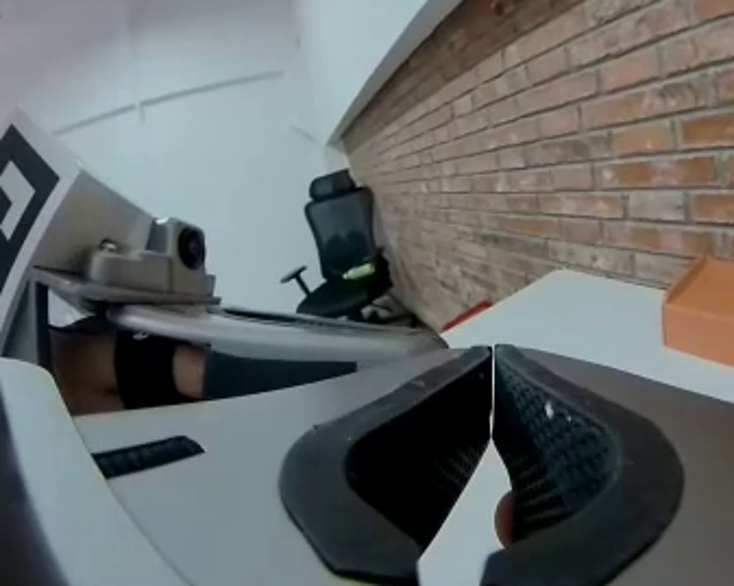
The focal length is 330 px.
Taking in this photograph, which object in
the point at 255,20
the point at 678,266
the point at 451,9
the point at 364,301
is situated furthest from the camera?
the point at 255,20

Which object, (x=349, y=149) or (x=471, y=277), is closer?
(x=471, y=277)

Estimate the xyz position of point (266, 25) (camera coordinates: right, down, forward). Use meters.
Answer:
(-1.038, -2.134, 2.314)

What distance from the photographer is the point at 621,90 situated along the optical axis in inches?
12.86

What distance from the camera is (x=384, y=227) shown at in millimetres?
2155

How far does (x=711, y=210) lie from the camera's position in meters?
0.279

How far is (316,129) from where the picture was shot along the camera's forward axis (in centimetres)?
257.8

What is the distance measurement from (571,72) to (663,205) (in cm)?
28.6

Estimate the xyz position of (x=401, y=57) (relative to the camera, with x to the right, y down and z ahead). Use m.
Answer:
(0.065, -0.729, 0.876)

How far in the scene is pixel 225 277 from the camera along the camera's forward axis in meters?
2.809

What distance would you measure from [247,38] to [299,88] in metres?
0.642

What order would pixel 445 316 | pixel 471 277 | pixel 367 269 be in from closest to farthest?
pixel 471 277, pixel 445 316, pixel 367 269

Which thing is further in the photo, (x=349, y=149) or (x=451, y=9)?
(x=349, y=149)

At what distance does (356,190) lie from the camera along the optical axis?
2.107m

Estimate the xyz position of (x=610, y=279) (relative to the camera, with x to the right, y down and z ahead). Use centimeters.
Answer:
(45.4, 0.2, 52.4)

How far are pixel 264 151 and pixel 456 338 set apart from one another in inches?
100.26

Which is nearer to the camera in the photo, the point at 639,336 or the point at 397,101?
the point at 639,336

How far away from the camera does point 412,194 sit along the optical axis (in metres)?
1.408

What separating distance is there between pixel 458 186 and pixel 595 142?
1.867 feet

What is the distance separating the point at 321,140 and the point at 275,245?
36.14 inches

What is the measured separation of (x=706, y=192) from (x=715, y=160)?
2.00 inches

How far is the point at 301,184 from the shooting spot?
270.5 centimetres

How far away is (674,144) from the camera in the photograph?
289 millimetres
